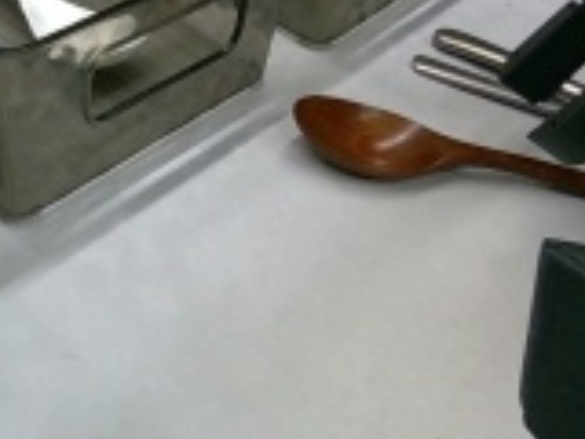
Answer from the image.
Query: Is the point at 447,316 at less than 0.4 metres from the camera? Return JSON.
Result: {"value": true}
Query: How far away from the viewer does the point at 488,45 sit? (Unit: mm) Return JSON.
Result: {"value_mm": 423}
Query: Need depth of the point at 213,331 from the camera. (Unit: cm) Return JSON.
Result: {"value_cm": 26.9}
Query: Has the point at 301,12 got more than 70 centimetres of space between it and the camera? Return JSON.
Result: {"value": false}
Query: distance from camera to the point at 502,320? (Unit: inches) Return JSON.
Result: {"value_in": 11.9}
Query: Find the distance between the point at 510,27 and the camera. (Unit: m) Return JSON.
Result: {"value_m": 0.451}
